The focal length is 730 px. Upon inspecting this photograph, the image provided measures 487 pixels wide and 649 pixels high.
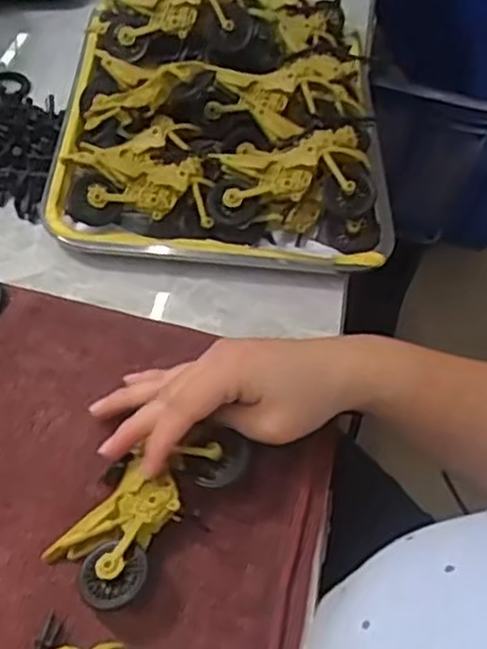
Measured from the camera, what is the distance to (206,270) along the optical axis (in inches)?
20.79

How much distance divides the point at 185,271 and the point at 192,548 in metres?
0.209

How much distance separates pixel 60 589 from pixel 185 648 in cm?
7.0

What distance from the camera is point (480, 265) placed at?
70.91 inches

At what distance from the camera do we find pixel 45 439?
431mm

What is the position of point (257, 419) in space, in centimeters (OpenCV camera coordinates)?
(0.7, 5.3, 40.9)

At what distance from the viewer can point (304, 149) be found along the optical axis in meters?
0.535

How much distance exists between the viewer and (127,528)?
1.259ft

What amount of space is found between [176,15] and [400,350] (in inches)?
13.11

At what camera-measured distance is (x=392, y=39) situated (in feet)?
4.064

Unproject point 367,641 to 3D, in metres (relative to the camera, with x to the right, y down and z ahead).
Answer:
(0.051, 0.131, 0.311)

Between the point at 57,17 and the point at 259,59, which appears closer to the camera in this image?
the point at 259,59

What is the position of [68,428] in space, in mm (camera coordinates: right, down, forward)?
(-107, 63, 437)

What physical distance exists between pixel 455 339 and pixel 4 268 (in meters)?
1.492

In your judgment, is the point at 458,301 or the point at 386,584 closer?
the point at 386,584

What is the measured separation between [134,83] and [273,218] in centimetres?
16.9

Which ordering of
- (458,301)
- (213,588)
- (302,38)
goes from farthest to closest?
(458,301), (302,38), (213,588)

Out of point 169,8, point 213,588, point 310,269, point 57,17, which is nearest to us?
point 213,588

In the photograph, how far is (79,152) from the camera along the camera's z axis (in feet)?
1.813

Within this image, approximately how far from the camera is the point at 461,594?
29.9cm

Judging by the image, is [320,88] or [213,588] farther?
[320,88]

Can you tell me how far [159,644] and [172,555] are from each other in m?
0.044

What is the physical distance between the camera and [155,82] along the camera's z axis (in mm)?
556
